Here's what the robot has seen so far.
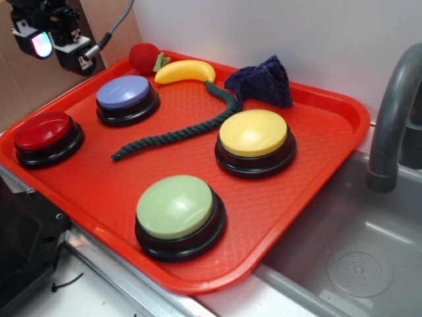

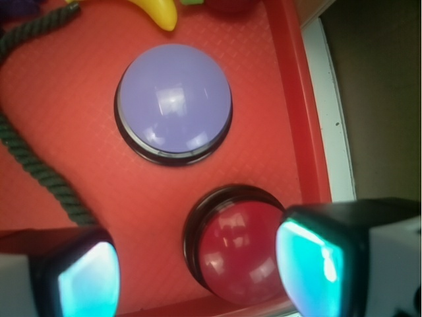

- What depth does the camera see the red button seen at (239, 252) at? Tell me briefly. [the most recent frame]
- It's roughly 13.9 cm from the lens.
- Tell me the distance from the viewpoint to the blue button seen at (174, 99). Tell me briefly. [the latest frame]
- It's roughly 13.4 cm from the lens.
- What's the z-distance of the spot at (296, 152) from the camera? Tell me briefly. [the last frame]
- About 18.6 cm.
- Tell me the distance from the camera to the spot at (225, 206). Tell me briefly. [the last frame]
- The depth is 14.6 cm.
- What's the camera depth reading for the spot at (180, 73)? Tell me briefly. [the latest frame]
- About 13.5 cm from the camera.
